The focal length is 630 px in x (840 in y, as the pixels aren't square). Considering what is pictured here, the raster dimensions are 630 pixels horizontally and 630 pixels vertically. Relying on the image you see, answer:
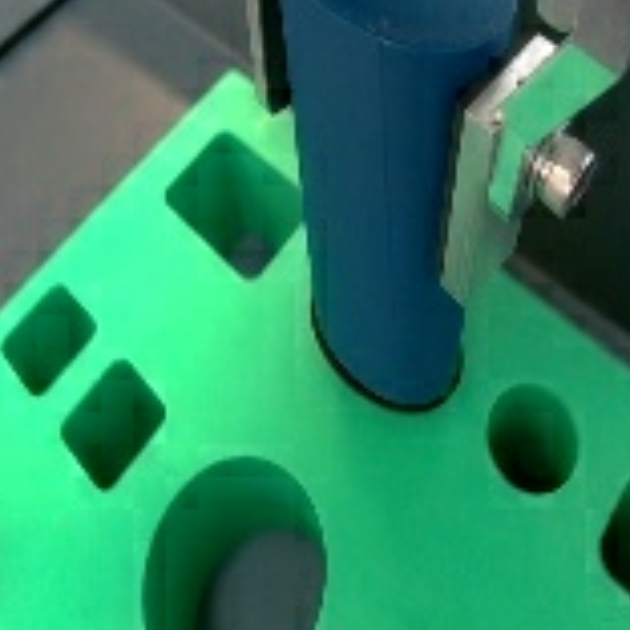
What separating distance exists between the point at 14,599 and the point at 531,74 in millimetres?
176

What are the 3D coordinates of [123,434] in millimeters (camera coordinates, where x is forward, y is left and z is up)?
(234, 70, -32)

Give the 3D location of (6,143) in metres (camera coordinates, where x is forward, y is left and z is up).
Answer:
(0.345, 0.167, 0.070)

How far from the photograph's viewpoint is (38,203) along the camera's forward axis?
0.323 meters

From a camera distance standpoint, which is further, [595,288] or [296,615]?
[595,288]

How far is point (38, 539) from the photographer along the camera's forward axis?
195 mm

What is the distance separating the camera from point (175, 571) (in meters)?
0.205

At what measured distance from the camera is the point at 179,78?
0.347 metres

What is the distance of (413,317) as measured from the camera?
0.511ft

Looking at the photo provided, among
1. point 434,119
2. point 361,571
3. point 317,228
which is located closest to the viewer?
point 434,119

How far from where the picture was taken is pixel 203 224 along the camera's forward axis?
272 mm

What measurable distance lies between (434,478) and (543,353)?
0.047m

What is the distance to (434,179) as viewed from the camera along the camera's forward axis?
129 mm

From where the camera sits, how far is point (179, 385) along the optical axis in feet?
0.688

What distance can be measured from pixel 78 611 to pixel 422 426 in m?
0.107

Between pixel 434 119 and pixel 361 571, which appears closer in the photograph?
pixel 434 119

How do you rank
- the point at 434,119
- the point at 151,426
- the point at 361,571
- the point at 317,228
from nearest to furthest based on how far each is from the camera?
the point at 434,119, the point at 317,228, the point at 361,571, the point at 151,426

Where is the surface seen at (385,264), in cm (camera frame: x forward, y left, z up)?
(14.5, -1.6, 0.9)

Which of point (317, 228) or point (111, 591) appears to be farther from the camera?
point (111, 591)

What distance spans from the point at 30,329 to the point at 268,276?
89mm

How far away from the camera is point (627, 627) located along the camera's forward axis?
16.1 centimetres

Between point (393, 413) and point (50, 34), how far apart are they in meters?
0.300

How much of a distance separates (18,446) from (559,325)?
0.177 meters
